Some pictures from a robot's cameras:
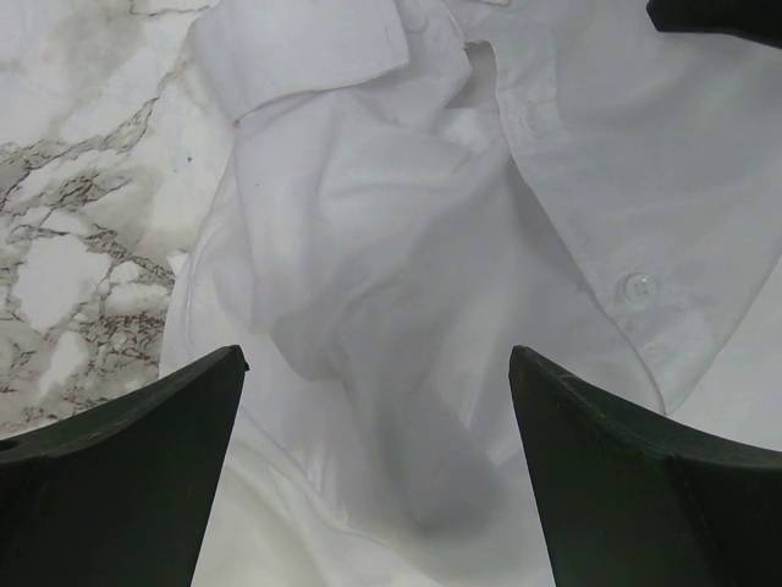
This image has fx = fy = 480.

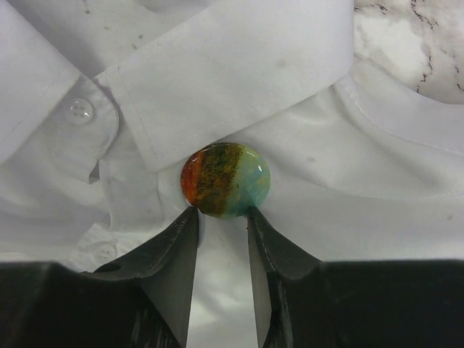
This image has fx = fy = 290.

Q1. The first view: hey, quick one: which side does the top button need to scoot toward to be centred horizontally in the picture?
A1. Left

